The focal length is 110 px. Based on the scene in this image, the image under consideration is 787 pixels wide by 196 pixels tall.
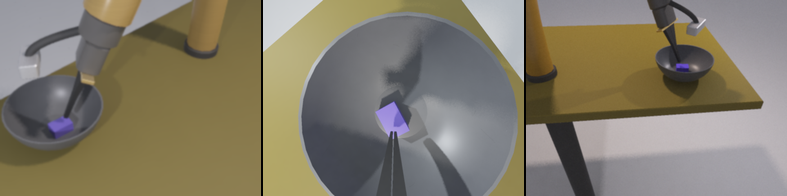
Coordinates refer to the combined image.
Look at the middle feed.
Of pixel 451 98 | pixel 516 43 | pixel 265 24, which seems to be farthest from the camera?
pixel 265 24

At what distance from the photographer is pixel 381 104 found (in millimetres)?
146

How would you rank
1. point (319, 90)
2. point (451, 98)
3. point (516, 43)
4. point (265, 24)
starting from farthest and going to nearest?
point (265, 24)
point (516, 43)
point (451, 98)
point (319, 90)

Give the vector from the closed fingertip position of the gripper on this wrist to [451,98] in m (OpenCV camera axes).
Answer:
(0.069, -0.038, 0.012)

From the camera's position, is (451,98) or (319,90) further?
(451,98)

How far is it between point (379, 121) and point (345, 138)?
46 millimetres

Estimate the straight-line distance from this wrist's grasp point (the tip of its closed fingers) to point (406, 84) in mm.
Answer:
66

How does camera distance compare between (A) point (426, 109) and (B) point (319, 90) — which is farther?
(A) point (426, 109)

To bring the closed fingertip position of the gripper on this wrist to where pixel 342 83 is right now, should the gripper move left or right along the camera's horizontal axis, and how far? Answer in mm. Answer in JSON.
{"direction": "left", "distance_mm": 58}

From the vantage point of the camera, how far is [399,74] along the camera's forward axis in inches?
5.48

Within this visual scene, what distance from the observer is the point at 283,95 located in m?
0.160

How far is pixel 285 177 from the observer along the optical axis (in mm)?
164

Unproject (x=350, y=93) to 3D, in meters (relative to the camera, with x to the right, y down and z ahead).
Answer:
(-0.054, -0.006, 0.130)

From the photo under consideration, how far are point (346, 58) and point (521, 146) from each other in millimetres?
243

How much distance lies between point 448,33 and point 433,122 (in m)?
0.101

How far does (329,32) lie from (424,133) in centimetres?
19.7

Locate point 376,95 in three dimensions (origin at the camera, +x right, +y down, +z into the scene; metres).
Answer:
(-0.023, -0.003, 0.146)

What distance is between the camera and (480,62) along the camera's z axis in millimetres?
89

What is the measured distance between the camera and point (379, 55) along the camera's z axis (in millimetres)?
120

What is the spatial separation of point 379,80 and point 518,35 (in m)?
1.401

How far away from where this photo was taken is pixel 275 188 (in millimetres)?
166

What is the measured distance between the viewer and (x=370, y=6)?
14.7 cm

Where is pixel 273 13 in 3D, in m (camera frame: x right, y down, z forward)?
(-1.170, -0.820, 1.025)

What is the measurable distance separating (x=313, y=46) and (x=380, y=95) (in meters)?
0.122

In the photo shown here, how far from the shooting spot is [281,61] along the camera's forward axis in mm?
159
